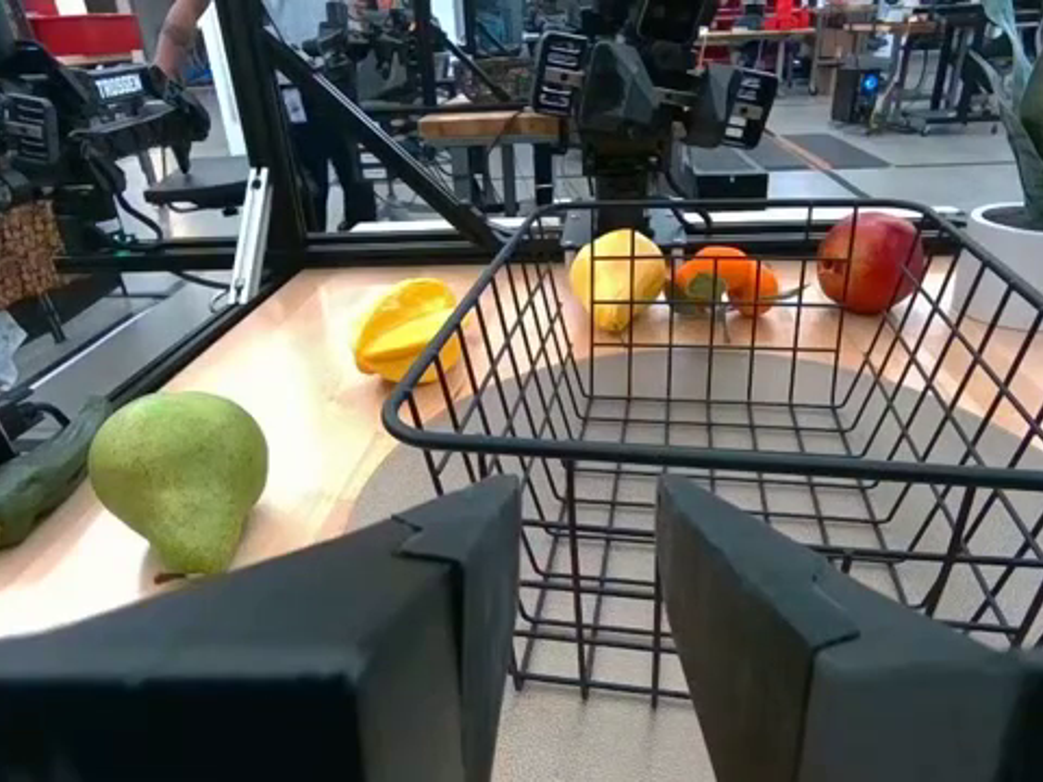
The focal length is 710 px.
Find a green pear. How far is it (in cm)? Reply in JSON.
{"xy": [179, 455], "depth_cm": 33.5}
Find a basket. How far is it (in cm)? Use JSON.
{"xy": [909, 426], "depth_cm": 42.9}
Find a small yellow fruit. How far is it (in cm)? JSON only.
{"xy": [620, 270], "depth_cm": 52.1}
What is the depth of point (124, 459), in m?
0.334
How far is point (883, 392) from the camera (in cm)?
45.9
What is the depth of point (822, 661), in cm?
6.5
